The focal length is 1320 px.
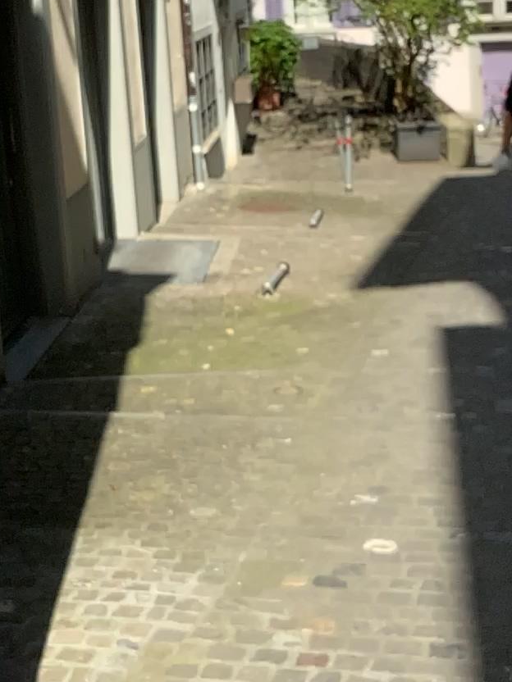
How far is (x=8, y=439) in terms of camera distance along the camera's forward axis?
16.3 ft

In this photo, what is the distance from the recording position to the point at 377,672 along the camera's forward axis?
3.23 metres

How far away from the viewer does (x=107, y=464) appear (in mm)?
5009

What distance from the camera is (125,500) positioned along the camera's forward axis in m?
4.58

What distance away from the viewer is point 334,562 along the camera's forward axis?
3949 mm

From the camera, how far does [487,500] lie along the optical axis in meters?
4.41
